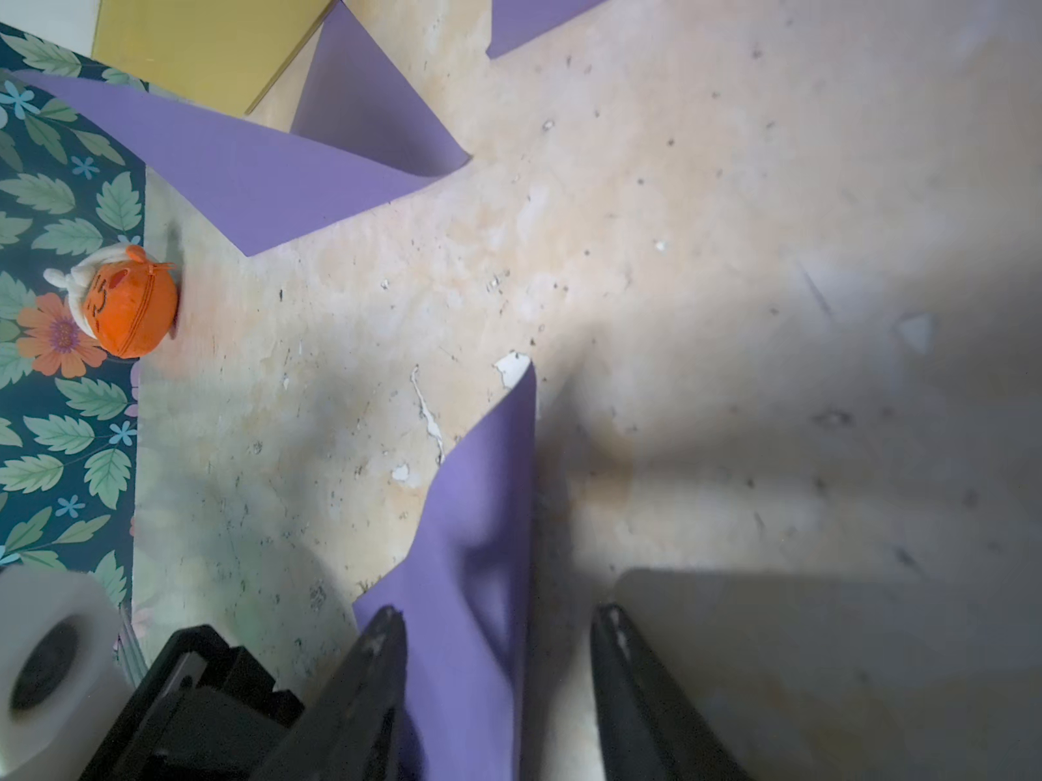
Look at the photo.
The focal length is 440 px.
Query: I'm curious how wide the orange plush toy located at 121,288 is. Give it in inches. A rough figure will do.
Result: ~4 in.
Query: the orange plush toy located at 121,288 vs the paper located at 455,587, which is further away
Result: The orange plush toy.
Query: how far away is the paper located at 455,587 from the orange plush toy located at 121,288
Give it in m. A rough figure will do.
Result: ~0.42 m.
